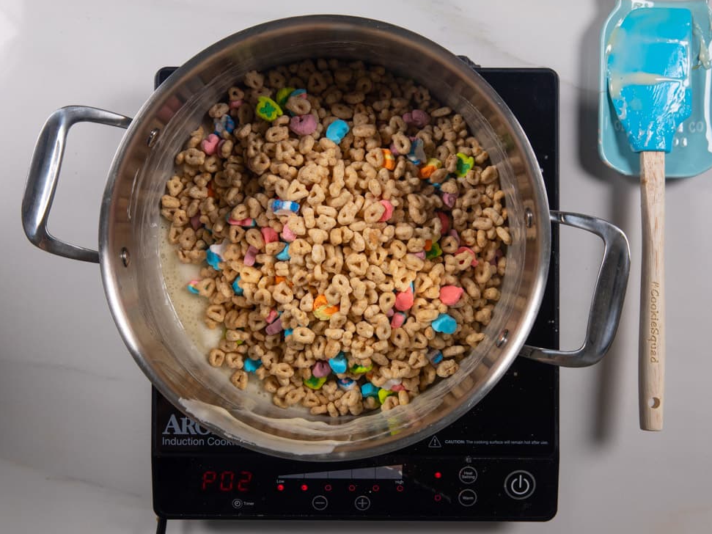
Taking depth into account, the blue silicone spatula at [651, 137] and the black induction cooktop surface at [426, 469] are 286 mm apart.
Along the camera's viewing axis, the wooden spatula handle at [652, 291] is 559 mm out.
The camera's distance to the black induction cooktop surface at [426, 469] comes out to 578 mm.
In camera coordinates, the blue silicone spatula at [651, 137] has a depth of 571 mm.
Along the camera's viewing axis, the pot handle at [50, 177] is 504 mm out.
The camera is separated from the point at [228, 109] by 559 mm.
